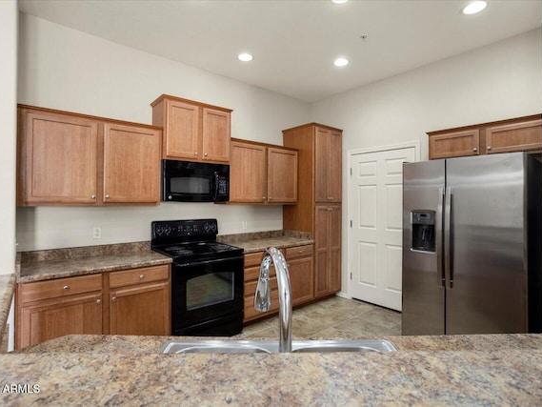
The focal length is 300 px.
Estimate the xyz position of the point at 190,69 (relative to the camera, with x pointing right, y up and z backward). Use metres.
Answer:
(-0.95, 1.60, -3.56)

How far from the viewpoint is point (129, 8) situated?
249cm

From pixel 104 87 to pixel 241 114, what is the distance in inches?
64.4

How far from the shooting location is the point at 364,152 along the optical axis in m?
4.06

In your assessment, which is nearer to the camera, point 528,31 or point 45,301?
point 45,301

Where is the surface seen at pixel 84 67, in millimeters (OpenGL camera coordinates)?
(-1767, 1292, -2861)

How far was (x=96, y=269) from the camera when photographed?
2329 mm

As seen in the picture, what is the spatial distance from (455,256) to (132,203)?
113 inches

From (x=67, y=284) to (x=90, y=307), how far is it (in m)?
0.25

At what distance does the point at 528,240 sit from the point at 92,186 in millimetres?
3478

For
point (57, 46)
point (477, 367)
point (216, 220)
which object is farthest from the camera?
point (216, 220)

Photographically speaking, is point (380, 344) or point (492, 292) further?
point (492, 292)

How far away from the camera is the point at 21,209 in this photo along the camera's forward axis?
257cm

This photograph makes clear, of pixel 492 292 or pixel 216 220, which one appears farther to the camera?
pixel 216 220

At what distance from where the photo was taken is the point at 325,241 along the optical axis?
4125mm

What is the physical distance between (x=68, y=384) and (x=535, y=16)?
381cm

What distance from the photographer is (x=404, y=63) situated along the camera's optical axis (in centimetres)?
340

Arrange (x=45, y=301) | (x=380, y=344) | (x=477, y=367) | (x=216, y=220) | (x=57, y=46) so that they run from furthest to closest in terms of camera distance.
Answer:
(x=216, y=220) > (x=57, y=46) > (x=45, y=301) > (x=380, y=344) > (x=477, y=367)

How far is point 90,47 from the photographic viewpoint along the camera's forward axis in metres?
2.89

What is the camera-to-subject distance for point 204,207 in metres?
3.64

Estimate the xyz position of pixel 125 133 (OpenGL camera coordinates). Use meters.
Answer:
(-1.33, 0.64, -2.75)

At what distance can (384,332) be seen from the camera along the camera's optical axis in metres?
3.18

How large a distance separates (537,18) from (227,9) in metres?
2.68
